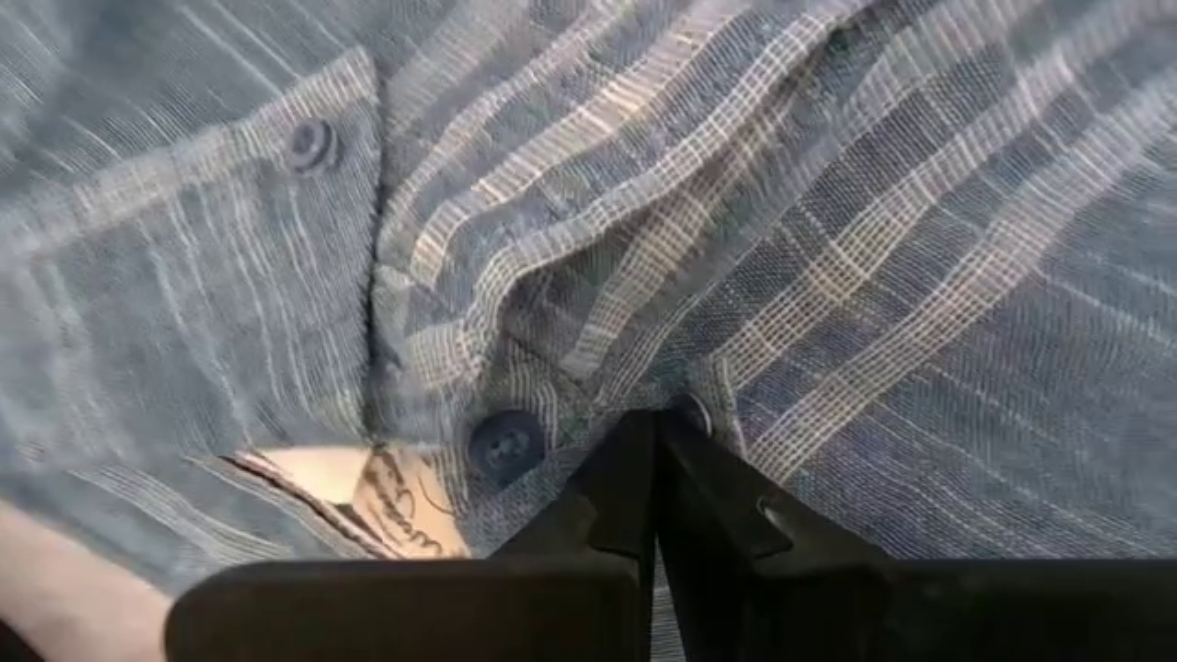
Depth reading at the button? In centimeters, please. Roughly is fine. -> 10
